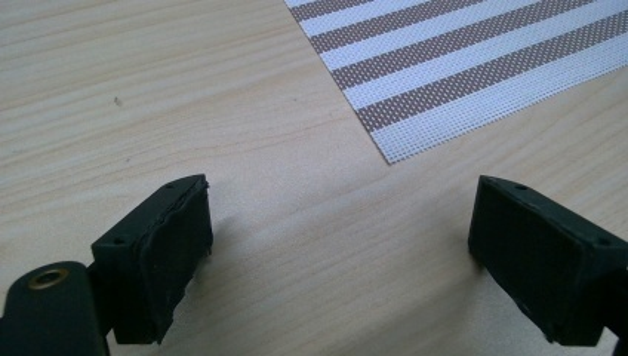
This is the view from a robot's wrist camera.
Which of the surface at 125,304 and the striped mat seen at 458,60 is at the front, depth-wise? the surface at 125,304
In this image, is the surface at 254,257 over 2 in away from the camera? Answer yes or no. yes
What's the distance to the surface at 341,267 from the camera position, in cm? 9.9 cm
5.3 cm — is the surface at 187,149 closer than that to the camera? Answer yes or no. no
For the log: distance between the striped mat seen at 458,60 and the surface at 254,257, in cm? 11.7 cm
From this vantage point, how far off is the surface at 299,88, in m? 0.131 m
